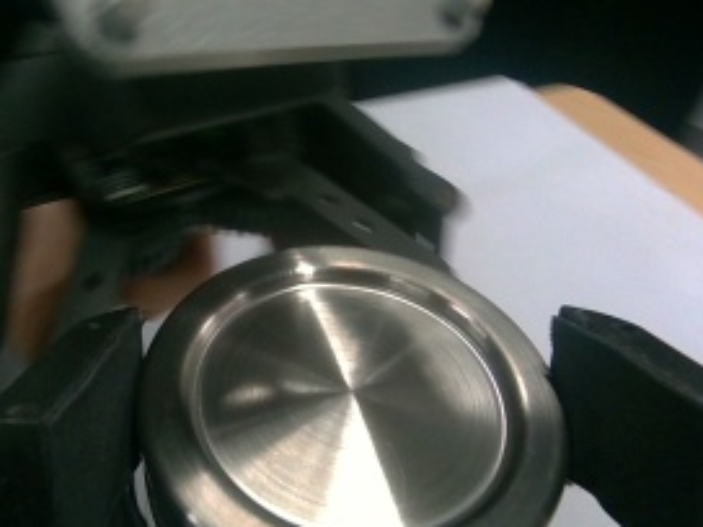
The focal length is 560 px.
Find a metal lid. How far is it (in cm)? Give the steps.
Position in the image: (352, 422)
Edge pixels: (143, 432), (562, 432)
Span in pixels = 562 - 143 = 419 px
True span ≈ 6.0 cm
Distance = focal length * true span / span in pixels = 560 * 6.0 / 419 = 8.0 cm
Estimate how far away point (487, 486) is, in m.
0.076
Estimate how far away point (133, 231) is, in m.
0.120
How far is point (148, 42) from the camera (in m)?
0.072
